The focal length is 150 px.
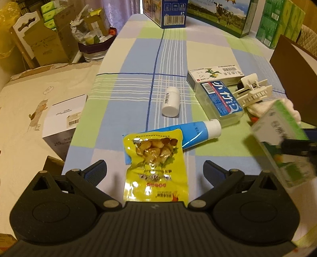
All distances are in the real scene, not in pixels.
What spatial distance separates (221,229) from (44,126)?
0.43 meters

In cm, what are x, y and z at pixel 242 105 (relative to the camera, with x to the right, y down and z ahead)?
(15.4, -4.2, 23.9)

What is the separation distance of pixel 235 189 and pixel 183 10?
0.53 m

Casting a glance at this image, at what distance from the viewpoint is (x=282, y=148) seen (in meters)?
0.13

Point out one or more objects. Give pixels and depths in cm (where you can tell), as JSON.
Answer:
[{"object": "white carton", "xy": [214, 76], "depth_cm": 26.3}, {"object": "blue-labelled clear case", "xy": [220, 101]}, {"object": "yellow snack packet", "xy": [156, 178], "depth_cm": 17.1}, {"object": "white bottle", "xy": [170, 101], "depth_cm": 22.3}, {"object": "white box", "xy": [63, 118], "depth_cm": 32.3}, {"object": "cream hair clip", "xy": [254, 92], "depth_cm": 20.7}]

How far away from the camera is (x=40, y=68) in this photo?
0.76 meters

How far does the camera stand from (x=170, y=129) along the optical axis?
21.1 centimetres

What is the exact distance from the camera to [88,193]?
0.214ft

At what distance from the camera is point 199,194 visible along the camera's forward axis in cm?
17.8

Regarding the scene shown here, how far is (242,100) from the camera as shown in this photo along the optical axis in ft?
0.76

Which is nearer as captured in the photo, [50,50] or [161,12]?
[161,12]

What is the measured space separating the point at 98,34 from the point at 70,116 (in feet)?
2.52

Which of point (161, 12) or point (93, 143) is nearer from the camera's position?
point (93, 143)

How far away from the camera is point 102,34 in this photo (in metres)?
0.80

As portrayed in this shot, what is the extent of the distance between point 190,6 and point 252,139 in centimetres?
60.1

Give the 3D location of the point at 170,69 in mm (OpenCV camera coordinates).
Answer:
(26, -128, 305)

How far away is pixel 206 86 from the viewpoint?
239 millimetres

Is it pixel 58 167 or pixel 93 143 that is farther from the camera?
pixel 58 167
